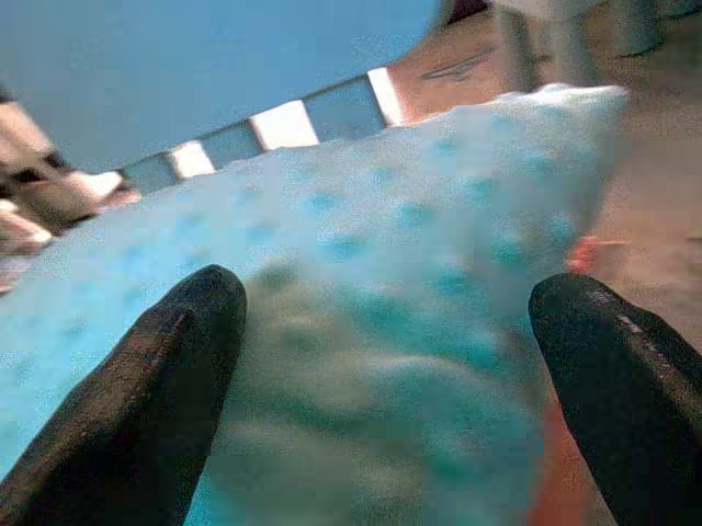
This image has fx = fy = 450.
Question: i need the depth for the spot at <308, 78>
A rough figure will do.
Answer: 24 cm.

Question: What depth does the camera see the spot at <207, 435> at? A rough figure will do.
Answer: 8 cm.

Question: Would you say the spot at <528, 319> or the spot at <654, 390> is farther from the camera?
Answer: The spot at <528, 319>.

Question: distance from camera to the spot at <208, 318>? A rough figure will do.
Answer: 8 cm.

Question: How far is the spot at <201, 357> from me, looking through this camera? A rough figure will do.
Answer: 8 cm.

